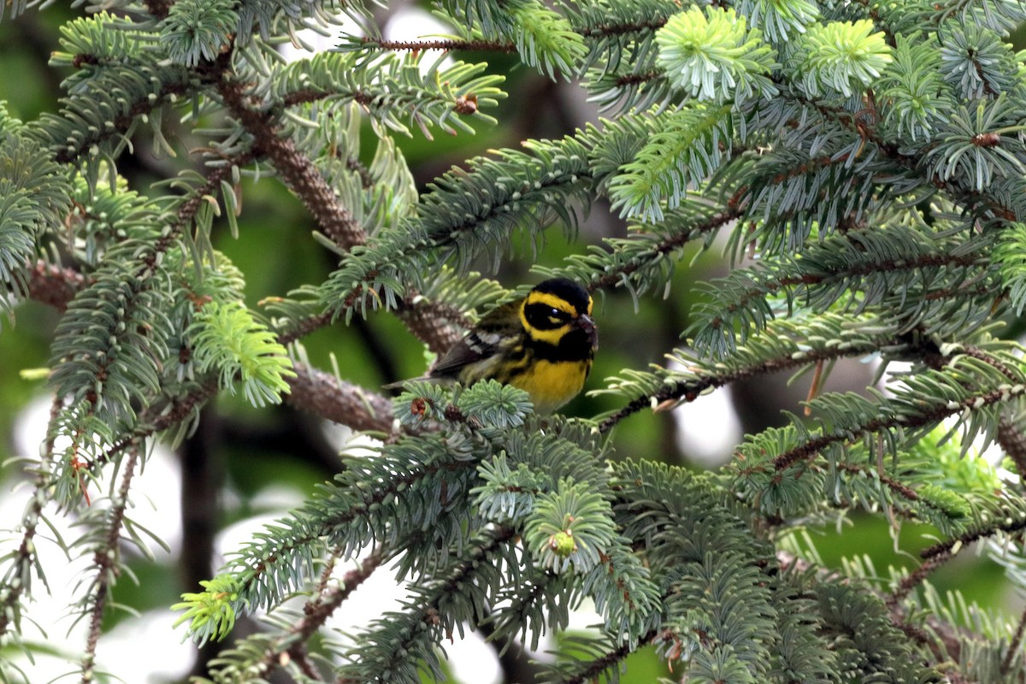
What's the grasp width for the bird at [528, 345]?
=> 5.9 cm.
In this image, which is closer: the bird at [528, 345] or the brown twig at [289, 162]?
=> The brown twig.
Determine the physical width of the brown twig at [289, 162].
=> 1.2 cm.
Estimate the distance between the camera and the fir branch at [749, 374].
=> 60.4 cm.
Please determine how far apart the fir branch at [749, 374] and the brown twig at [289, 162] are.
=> 19.9 cm.
